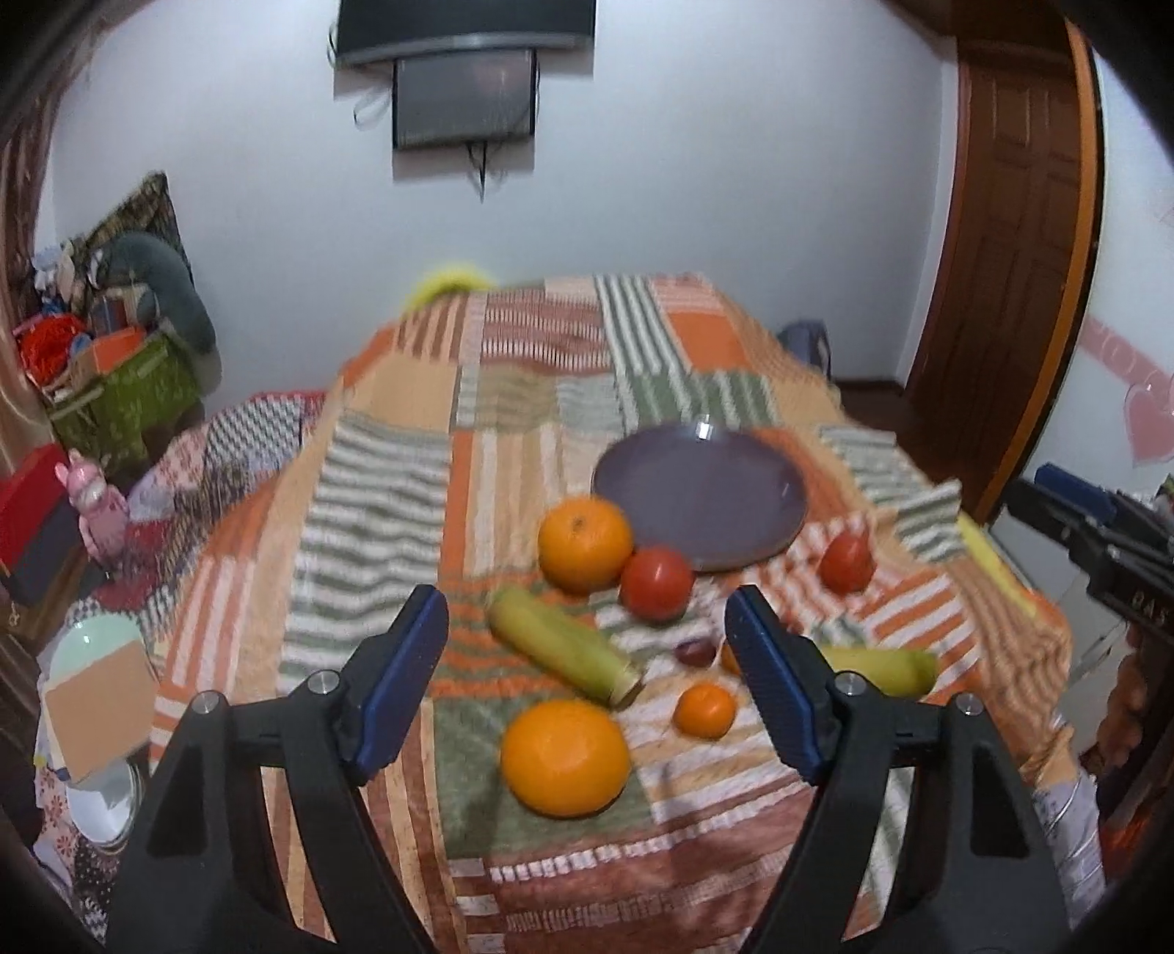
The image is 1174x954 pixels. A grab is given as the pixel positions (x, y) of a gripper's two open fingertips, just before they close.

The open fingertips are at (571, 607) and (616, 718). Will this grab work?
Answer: No

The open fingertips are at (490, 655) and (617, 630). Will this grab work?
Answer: Yes

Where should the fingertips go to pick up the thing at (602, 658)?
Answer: [[534, 679], [588, 621]]

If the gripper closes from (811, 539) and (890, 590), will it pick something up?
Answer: Yes

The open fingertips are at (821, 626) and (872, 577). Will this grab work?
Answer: No

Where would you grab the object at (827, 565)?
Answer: [[813, 553], [877, 591]]

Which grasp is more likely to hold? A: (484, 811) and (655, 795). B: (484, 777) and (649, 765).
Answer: B

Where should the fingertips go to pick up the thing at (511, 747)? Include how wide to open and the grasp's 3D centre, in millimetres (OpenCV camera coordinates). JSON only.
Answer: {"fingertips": [[482, 771], [647, 753]], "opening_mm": 85, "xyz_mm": [-12, 148, 195]}

